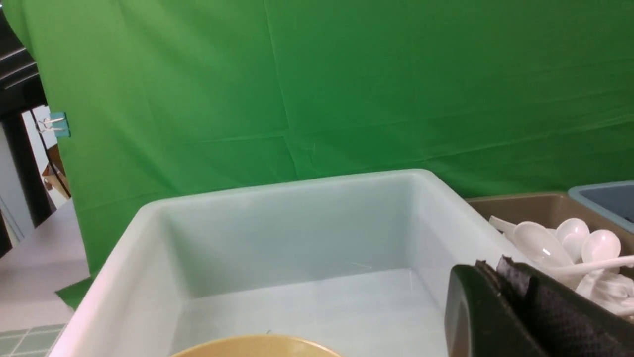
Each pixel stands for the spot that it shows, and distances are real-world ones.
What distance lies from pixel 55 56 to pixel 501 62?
0.582m

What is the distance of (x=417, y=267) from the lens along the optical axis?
2.112ft

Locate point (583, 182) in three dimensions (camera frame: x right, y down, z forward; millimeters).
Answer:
(397, -2, 673)

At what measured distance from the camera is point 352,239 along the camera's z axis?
64.6cm

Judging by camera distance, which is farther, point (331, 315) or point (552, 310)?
point (331, 315)

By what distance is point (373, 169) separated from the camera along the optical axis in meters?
0.649

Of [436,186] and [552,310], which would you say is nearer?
[552,310]

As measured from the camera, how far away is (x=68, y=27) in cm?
56.4

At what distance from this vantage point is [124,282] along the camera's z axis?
0.457 meters

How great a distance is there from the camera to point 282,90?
0.601m

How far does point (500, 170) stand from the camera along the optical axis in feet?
2.165

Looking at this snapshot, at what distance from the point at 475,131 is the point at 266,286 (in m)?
0.375

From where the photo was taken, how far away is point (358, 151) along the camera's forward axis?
638 mm

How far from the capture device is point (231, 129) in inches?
24.24

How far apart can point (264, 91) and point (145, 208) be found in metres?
0.224

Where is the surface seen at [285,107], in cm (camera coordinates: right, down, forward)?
(-4.4, -10.5, 60.9)

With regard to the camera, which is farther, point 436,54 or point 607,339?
point 436,54

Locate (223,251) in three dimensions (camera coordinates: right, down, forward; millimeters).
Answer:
(-135, 96, 638)

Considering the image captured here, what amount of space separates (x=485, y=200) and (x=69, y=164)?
593 mm

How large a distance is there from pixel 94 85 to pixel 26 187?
815 mm

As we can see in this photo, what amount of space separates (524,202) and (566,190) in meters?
0.073
